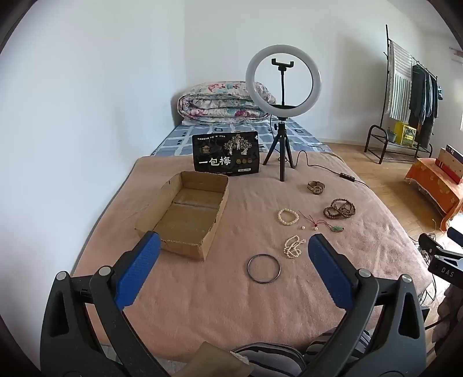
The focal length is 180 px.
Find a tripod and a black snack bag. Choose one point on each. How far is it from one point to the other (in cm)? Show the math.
Tripod: at (282, 136), depth ≈ 60.3 cm
Black snack bag: at (230, 153), depth ≈ 62.8 cm
Offset across the image ≈ 19.3 cm
Depth offset = 62.8 − 60.3 = 2.5 cm
Total distance = √(offset across the image² + depth offset²) = √(19.3² + 2.5²) = 19.5 cm
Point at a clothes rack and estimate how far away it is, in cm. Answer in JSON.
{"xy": [383, 139], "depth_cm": 147.2}
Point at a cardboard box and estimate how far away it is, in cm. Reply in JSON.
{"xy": [184, 212], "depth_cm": 47.4}
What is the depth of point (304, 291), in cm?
28.3
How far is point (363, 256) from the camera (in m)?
0.325
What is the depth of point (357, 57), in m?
1.315
